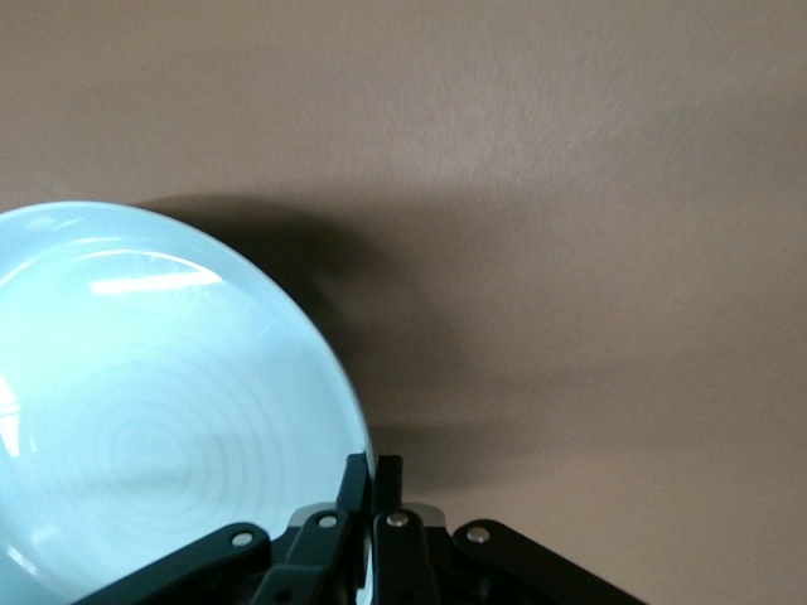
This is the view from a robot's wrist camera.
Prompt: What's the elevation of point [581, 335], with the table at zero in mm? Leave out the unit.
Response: 0

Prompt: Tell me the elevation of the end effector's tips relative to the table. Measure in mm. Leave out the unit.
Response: 22

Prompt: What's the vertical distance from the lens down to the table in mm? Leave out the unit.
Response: 169

